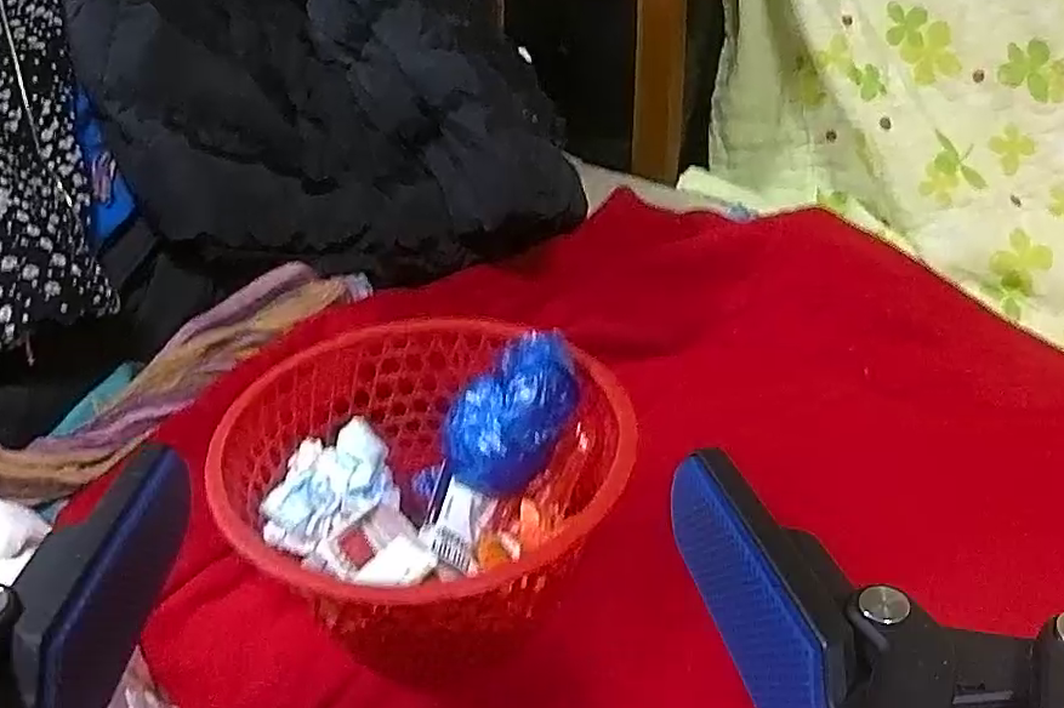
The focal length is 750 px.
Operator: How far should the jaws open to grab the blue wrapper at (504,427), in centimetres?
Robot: The blue wrapper at (504,427) is roughly 6.2 cm across.
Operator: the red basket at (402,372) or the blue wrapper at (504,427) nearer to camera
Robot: The nearer to the camera, of the red basket at (402,372) and the blue wrapper at (504,427), is the blue wrapper.
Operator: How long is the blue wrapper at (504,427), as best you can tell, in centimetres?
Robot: The estimate for the length of the blue wrapper at (504,427) is 10.5 cm.
